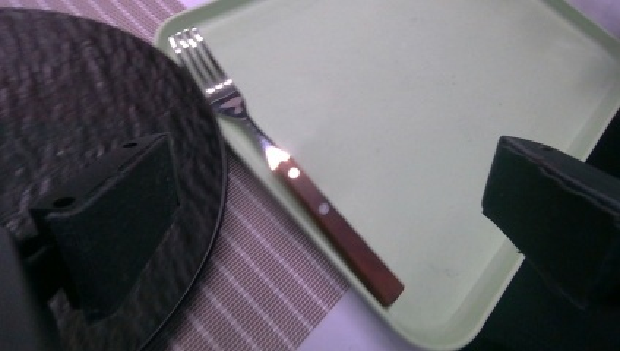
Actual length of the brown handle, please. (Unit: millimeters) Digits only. 98
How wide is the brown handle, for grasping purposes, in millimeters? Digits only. 14
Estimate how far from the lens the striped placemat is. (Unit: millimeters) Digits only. 168
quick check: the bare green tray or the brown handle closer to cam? brown handle
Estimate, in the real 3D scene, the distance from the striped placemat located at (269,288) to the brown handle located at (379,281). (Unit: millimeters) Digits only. 58
